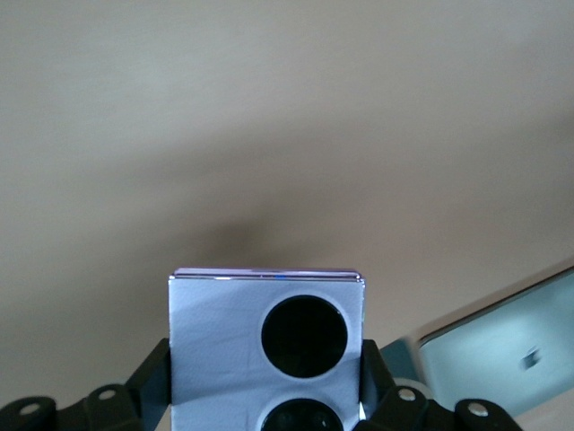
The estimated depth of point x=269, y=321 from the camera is 12 cm.
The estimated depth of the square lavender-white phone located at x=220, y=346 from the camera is 13 cm.
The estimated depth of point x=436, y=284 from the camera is 43 cm.
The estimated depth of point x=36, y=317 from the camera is 33 cm.
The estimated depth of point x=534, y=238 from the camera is 44 cm.
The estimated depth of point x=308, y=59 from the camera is 32 cm.
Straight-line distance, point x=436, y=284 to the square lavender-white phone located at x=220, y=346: 37 cm.
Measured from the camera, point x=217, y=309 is 13 cm away.
